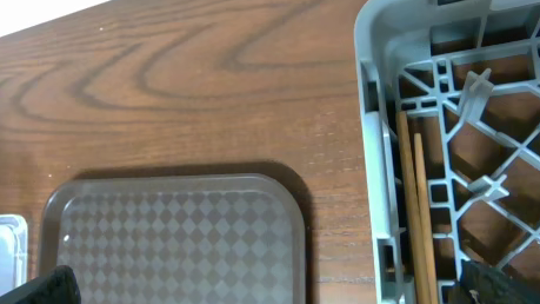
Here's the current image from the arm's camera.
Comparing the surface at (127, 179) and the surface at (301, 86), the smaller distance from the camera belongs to the surface at (301, 86).
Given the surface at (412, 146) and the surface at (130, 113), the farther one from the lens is the surface at (130, 113).
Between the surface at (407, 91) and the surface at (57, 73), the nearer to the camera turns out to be the surface at (407, 91).
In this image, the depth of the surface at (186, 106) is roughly 37.7 cm.
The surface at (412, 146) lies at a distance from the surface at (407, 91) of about 4.1 cm.
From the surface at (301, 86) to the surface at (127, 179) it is 20.0 cm.
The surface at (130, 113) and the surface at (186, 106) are 7.3 cm apart.
